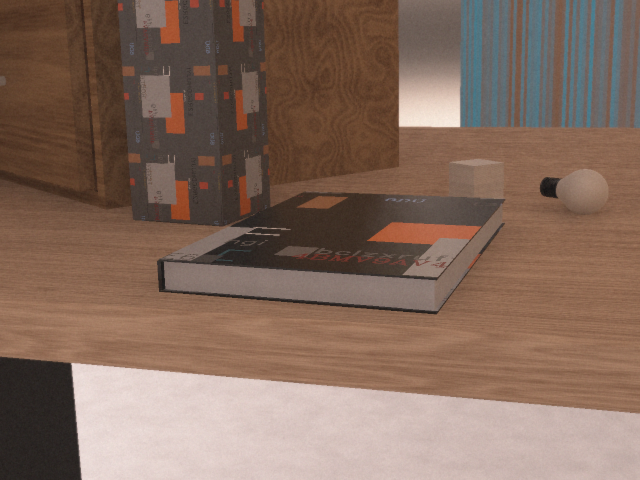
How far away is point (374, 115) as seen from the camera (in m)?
0.807

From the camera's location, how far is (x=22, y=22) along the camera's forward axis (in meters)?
0.693

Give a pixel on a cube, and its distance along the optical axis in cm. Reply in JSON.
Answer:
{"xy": [476, 179], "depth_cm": 63.6}

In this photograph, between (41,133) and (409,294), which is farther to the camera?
(41,133)

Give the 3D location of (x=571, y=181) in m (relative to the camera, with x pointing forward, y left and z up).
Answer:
(0.587, -0.164, 0.038)

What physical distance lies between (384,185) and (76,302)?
362mm

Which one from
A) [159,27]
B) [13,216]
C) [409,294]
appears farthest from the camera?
[13,216]

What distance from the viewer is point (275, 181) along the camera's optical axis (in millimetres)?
749

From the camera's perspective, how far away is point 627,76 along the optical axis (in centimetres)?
457.6

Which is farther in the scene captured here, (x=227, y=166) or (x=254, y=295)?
(x=227, y=166)

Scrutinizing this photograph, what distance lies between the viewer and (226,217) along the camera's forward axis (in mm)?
588

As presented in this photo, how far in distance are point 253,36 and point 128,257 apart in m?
0.187

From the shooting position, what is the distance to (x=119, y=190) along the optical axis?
2.165 ft

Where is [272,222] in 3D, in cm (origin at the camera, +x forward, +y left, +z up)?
(51.3, 2.7, 1.0)

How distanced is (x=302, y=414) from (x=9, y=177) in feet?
4.311

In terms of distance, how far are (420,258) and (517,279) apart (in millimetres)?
56

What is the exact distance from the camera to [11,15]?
2.324 feet

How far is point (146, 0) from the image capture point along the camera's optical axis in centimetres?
57.3
